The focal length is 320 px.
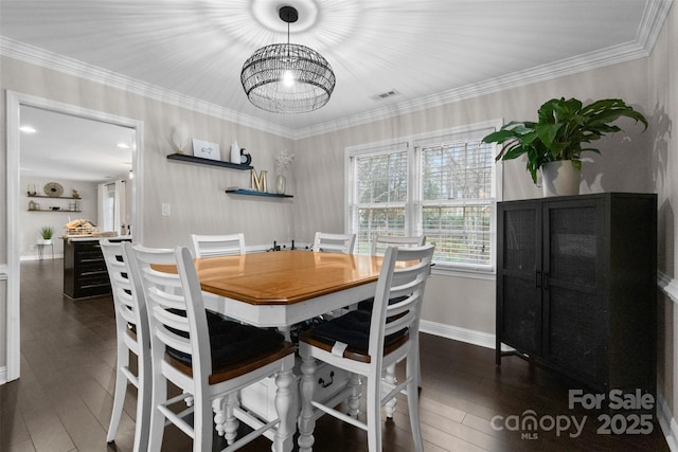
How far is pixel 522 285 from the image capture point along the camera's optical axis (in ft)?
7.77

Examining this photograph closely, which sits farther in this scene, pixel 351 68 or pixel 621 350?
pixel 351 68

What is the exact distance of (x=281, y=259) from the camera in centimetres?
223

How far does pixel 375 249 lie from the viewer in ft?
9.04

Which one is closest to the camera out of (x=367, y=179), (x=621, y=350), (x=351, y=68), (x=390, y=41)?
(x=621, y=350)

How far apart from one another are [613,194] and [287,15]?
2187mm

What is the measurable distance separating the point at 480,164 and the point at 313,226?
87.5 inches

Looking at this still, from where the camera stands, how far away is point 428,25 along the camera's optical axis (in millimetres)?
2086

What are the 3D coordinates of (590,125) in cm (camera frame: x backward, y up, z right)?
(-206, 65, 163)

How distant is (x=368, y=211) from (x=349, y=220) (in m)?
0.28

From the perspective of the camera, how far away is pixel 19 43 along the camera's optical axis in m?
2.29

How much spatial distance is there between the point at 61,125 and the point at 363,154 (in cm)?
411

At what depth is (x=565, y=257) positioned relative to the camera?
2076 millimetres

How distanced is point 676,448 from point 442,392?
1.11 meters

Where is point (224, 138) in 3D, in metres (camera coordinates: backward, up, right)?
(-3.69, 1.02, -1.33)

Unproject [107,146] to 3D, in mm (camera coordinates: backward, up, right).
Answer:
(-5562, 1387, -4040)

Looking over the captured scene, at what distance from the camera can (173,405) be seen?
203cm

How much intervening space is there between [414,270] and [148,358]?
1.27 metres

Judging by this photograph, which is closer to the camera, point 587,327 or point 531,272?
point 587,327

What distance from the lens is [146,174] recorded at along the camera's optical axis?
119 inches

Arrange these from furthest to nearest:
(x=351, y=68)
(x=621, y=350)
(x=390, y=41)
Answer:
(x=351, y=68)
(x=390, y=41)
(x=621, y=350)

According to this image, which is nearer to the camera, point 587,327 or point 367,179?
point 587,327

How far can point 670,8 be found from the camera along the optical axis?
68.9 inches
